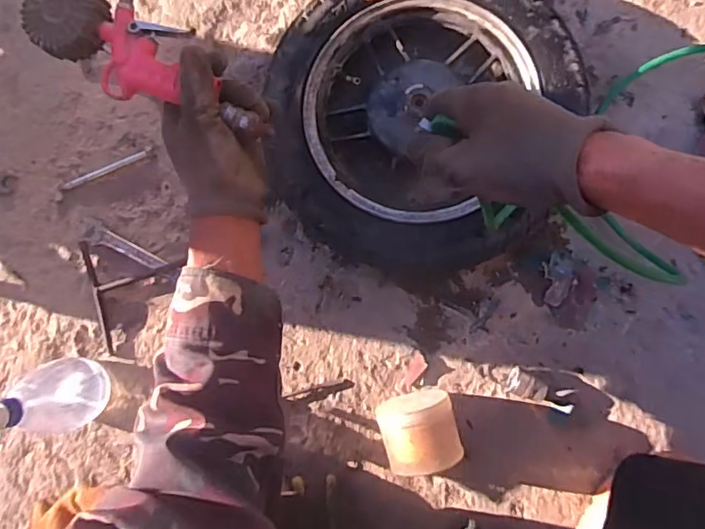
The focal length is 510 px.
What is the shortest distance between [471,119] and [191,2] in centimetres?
51.8

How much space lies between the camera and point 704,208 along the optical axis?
27.4cm

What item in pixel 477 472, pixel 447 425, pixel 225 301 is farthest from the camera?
pixel 477 472

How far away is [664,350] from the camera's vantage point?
2.010ft

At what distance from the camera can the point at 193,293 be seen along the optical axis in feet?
1.312

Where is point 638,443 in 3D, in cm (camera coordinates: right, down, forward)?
(31.9, 19.8, 60.9)

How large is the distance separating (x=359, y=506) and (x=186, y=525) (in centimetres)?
40.1

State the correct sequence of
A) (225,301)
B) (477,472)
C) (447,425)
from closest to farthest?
(225,301) → (447,425) → (477,472)

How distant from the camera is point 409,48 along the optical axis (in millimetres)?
640

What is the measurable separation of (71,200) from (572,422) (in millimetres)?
692

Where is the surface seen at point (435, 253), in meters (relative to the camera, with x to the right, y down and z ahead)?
(0.093, -0.015, 0.584)

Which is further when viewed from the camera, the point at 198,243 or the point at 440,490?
the point at 440,490

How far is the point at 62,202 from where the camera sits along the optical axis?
2.218ft

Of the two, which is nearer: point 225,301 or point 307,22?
point 225,301

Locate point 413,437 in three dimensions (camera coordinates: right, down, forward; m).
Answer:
(0.062, 0.178, 0.552)

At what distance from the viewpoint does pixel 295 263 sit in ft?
2.120

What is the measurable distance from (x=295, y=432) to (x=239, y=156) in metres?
0.370

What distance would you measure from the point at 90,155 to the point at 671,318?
0.762m

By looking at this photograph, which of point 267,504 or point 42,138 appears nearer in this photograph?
point 267,504

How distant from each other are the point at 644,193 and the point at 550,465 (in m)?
0.426

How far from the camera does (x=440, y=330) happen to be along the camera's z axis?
2.069ft

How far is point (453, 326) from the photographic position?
0.629 metres

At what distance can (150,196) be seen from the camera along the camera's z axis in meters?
0.665
